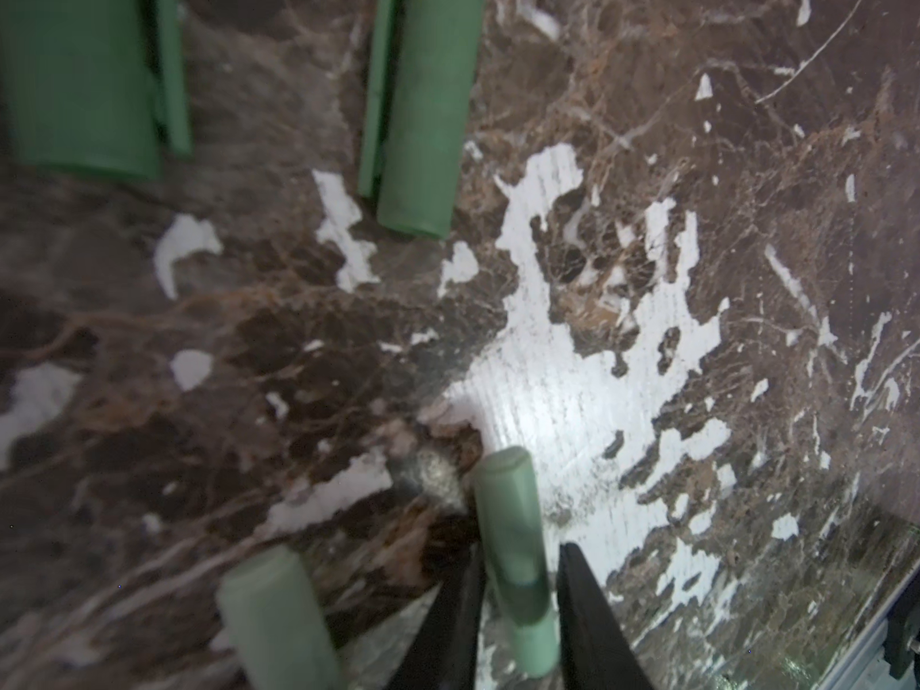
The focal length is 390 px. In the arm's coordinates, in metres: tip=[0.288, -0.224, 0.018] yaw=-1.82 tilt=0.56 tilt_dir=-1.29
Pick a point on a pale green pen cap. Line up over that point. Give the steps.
Pale green pen cap: pixel (510, 507)
Where the gripper would land: (514, 568)
Offset right in the picture ≈ -0.003 m
Offset up in the picture ≈ 0.018 m
Picture right, in the arm's axes = (cos(yaw), sin(yaw)) = (cos(-1.82), sin(-1.82)) = (-0.247, -0.969)
Picture up, in the arm's axes = (-sin(yaw), cos(yaw)) = (0.969, -0.247)
Move = offset right * picture right + offset up * picture up = -0.003 * (-0.247, -0.969) + 0.018 * (0.969, -0.247) = (0.018, -0.002) m
New position = tip + move = (0.288, -0.224) + (0.018, -0.002) = (0.306, -0.226) m
Distance to move = sqrt(0.018^2 + (-0.002)^2) = 0.018 m
Lined up before the move (within 0.02 m)? 0.018 < 0.02, so yes
